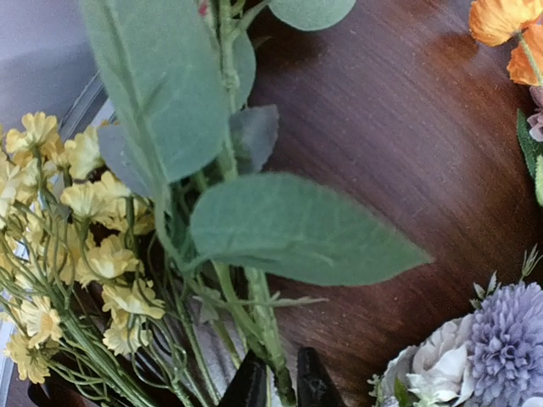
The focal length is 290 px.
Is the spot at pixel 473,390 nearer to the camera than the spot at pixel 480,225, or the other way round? the spot at pixel 473,390
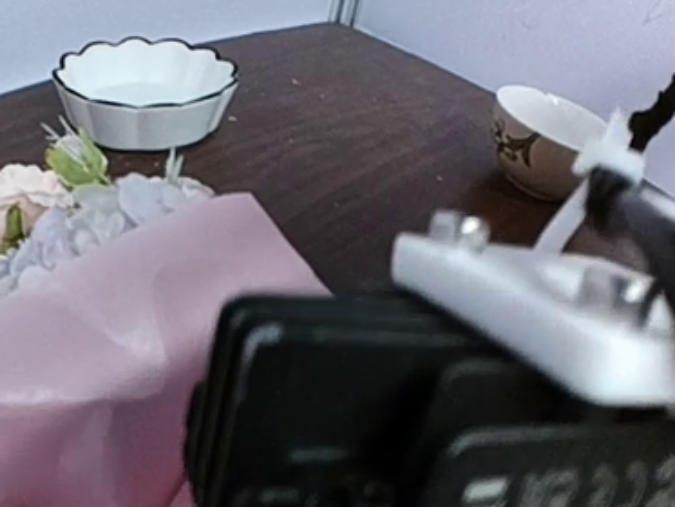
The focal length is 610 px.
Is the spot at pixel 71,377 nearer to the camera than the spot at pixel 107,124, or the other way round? the spot at pixel 71,377
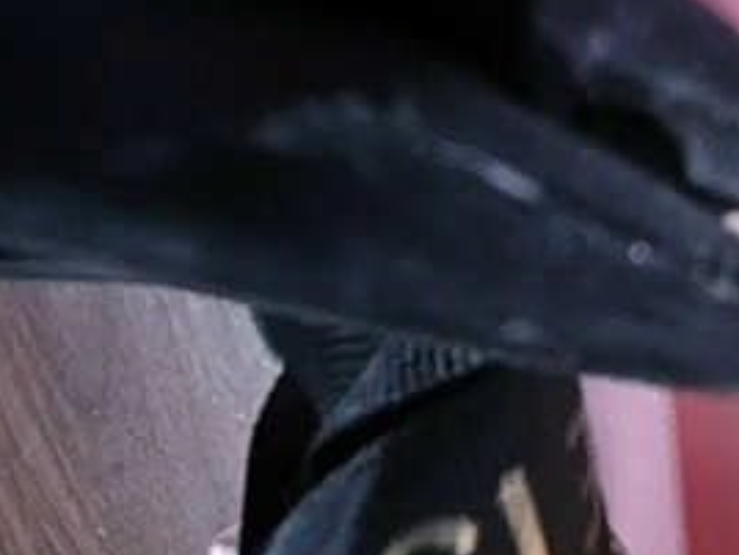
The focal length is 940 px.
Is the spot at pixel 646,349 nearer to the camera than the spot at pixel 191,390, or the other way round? the spot at pixel 646,349
